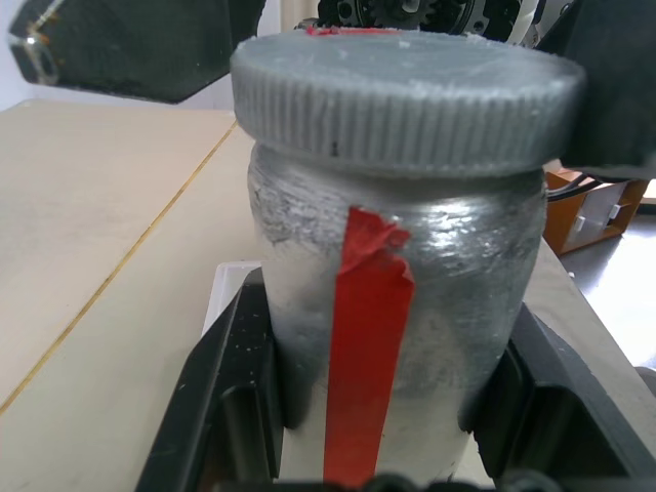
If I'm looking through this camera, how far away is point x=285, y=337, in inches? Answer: 2.6
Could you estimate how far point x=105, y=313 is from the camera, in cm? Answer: 27.7
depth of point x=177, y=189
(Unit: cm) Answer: 41.8
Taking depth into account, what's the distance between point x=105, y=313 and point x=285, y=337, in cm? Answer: 26.0
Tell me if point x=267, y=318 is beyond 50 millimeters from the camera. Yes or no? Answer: Yes
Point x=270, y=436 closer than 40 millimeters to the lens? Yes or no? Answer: No
